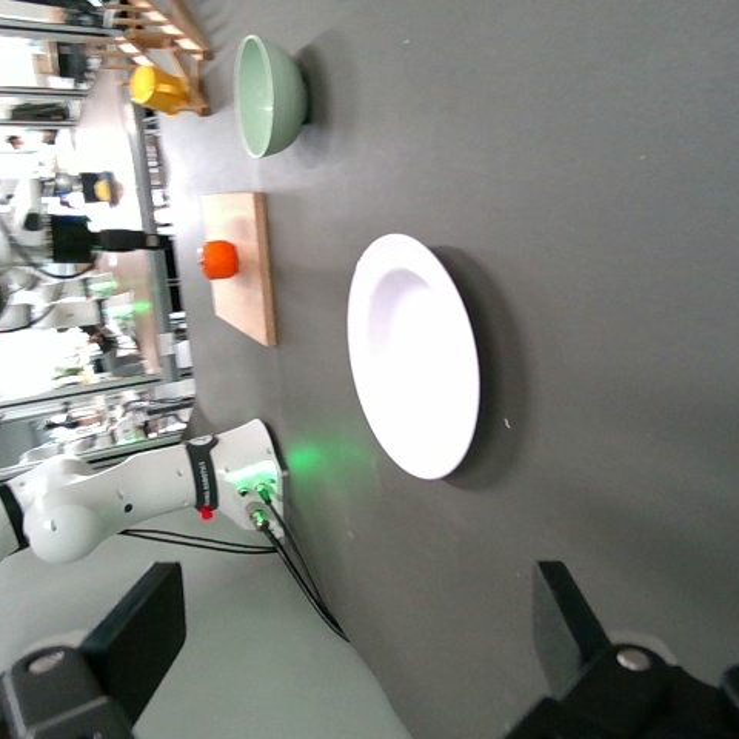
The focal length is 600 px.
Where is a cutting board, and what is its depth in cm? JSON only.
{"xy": [233, 214], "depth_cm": 99.8}
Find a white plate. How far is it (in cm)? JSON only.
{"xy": [410, 337], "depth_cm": 56.2}
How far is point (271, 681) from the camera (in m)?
0.826
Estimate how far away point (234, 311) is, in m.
1.089
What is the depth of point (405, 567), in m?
0.681
